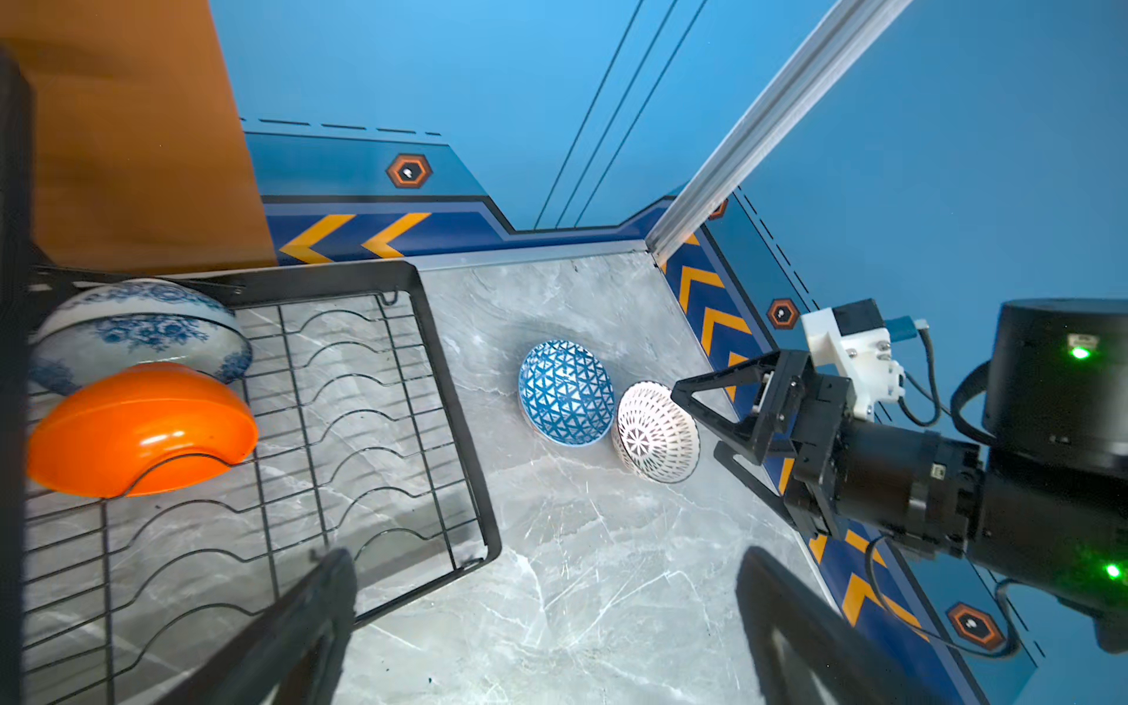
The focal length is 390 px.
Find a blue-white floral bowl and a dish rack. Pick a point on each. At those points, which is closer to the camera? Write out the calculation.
Blue-white floral bowl: pixel (566, 392), depth ≈ 48.4 cm
Dish rack: pixel (154, 574), depth ≈ 28.8 cm
Compare the depths: 28.8 < 48.4
Answer: dish rack
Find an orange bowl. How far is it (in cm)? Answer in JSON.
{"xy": [150, 419], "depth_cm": 28.2}
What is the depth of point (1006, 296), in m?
0.397
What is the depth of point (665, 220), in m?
0.692
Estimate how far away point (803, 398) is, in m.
0.236
